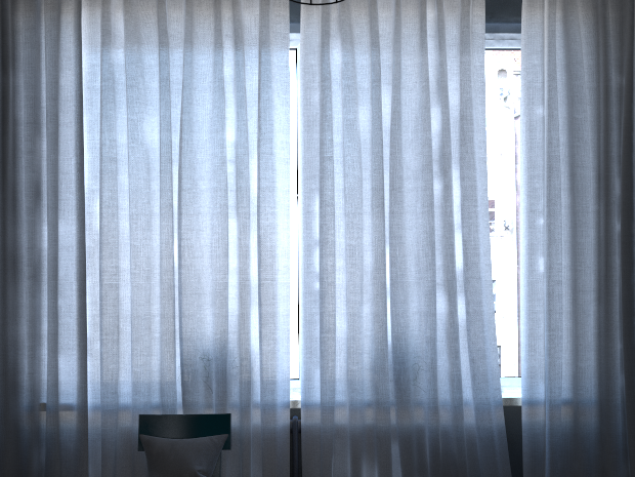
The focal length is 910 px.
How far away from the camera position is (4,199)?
4.10 m

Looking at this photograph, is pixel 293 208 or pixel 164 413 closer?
pixel 164 413

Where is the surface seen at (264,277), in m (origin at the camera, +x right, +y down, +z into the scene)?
(-0.24, 0.18, 4.07)

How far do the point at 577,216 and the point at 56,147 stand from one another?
2366 mm

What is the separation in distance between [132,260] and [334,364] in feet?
3.33

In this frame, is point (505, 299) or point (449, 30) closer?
point (449, 30)

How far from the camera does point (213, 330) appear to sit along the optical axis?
4073 millimetres

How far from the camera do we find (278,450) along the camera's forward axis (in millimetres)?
4045

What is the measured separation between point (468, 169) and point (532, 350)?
868mm

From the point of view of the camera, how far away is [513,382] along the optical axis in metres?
4.50

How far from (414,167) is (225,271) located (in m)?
0.97

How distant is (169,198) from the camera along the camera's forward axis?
4.08 metres

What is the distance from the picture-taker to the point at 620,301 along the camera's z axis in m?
4.13

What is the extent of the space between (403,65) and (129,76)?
4.04 feet

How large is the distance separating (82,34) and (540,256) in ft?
7.58

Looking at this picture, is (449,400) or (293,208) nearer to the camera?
(449,400)

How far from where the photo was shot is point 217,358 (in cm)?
405

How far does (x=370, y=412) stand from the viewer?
409 centimetres

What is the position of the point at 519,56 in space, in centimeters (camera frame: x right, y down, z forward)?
(102, -91, 463)

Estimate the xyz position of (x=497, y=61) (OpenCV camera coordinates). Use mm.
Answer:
(907, -891, 4621)

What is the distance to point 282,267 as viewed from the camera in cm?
412
